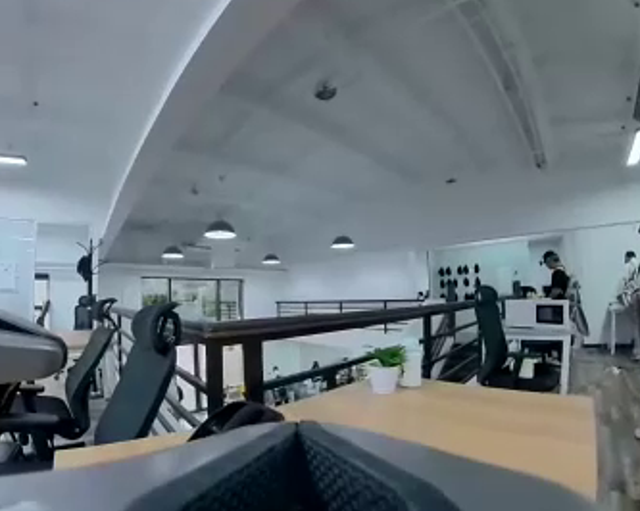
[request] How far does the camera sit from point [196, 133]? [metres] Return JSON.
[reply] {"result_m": 3.95}
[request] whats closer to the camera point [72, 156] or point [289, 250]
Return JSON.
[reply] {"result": "point [72, 156]"}
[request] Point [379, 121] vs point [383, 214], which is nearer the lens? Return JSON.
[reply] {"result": "point [379, 121]"}
